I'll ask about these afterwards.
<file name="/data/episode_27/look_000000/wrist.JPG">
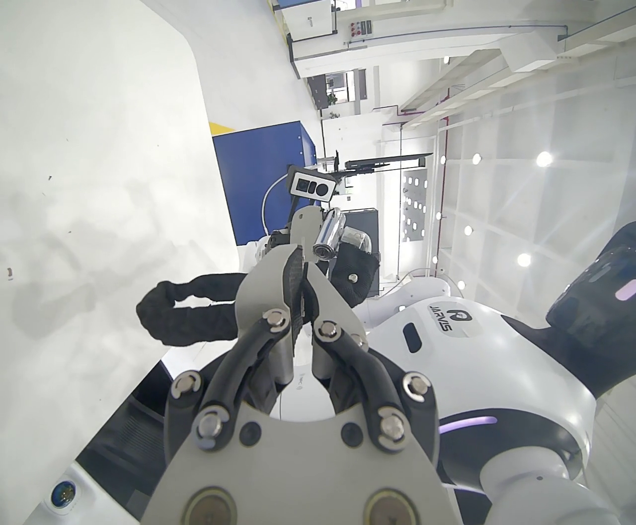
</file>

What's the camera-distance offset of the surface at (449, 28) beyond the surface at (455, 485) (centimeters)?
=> about 352.8 cm
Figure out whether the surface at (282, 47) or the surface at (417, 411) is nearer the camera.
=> the surface at (417, 411)
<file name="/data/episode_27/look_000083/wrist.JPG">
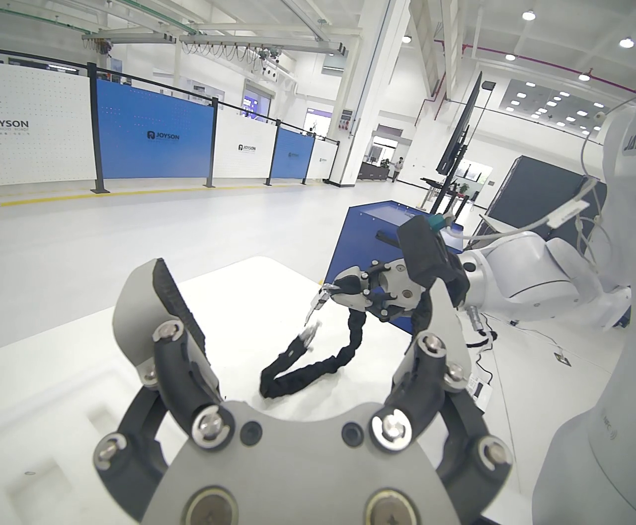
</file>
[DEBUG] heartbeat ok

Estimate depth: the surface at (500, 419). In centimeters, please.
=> about 117.5 cm
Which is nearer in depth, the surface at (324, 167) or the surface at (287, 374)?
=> the surface at (287, 374)
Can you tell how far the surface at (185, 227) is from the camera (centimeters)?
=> about 226.2 cm
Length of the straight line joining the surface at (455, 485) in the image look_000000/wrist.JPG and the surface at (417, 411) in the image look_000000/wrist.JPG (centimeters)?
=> about 38.6 cm
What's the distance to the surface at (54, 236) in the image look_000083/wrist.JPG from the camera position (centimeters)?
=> about 159.9 cm
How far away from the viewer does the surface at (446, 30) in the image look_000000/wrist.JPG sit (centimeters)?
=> about 383.4 cm
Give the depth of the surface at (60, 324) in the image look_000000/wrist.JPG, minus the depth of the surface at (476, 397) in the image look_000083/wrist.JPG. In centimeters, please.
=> -94.5 cm
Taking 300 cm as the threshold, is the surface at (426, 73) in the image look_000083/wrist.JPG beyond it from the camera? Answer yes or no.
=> yes
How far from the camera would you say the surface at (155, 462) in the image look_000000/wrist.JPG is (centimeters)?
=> about 62.4 cm
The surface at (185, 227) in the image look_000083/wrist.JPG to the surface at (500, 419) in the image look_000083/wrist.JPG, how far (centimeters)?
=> about 270.7 cm
